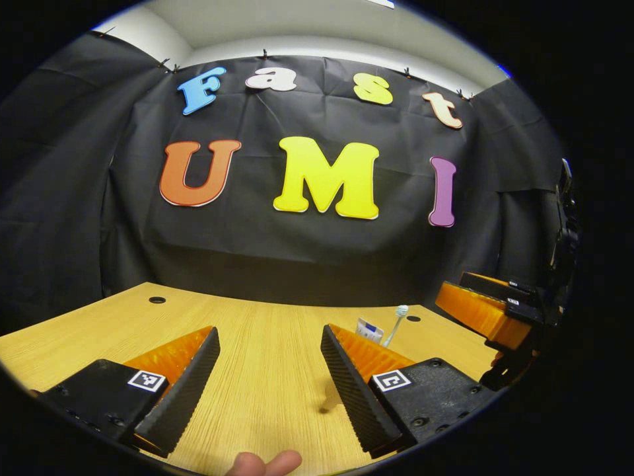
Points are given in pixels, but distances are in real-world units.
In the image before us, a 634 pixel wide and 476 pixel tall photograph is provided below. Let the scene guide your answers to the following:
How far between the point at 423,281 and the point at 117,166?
3.942 feet

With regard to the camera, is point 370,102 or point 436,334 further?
point 370,102

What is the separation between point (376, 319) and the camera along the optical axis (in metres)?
0.578

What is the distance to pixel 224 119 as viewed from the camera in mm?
596

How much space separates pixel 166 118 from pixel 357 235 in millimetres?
867

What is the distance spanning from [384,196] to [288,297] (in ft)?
1.596

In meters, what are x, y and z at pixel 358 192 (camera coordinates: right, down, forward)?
(0.137, -0.167, 0.662)

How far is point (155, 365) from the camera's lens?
2.53 inches

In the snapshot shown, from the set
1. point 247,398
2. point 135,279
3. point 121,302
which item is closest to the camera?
point 247,398

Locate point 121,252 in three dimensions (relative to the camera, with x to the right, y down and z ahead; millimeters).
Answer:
(-651, 51, 482)

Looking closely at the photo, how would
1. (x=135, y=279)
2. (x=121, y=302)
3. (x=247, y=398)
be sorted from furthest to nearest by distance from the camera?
(x=135, y=279) > (x=121, y=302) > (x=247, y=398)

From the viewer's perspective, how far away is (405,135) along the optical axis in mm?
685

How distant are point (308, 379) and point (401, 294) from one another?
55.9 centimetres

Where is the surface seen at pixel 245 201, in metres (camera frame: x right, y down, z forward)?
(-0.216, -0.127, 0.610)

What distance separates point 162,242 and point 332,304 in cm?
61.5

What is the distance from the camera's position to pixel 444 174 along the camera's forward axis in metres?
0.681

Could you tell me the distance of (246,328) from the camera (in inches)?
16.08

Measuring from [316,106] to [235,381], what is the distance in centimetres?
90.0

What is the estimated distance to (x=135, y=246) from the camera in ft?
1.679

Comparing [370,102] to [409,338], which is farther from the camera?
[370,102]

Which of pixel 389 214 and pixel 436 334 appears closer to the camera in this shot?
pixel 436 334

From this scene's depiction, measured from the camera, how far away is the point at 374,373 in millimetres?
84

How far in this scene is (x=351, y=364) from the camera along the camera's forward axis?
0.093 m
